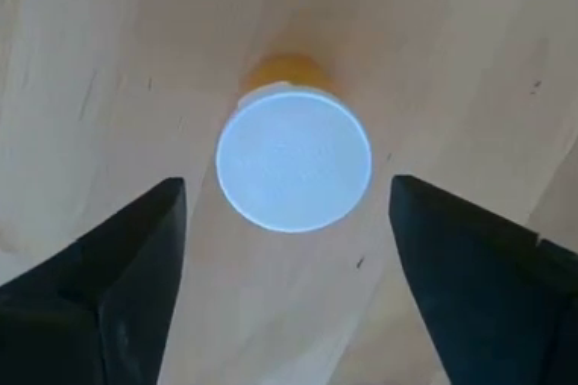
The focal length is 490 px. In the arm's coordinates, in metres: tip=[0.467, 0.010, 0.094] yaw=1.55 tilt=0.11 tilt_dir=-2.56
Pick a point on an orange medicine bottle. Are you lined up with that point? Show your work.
Orange medicine bottle: at (293, 159)
Spot straight below the gripper: (278, 154)
Offset right in the picture ≈ 0.004 m
Offset up in the picture ≈ -0.002 m
Picture right, in the arm's axes = (cos(yaw), sin(yaw)) = (cos(1.55), sin(1.55)) = (0.021, 1.000)
Picture up, in the arm's axes = (-sin(yaw), cos(yaw)) = (-1.000, 0.021)
Move = offset right × picture right + offset up × picture up = 0.004 × (0.021, 1.000) + (-0.002) × (-1.000, 0.021) = (0.002, 0.004) m
Goal = tip + move = (0.467, 0.010) + (0.002, 0.004) = (0.469, 0.014) m
Distance to move = √(0.002² + 0.004²) = 0.004 m
Lined up (within 0.02 m)? 0.004 < 0.02, so yes
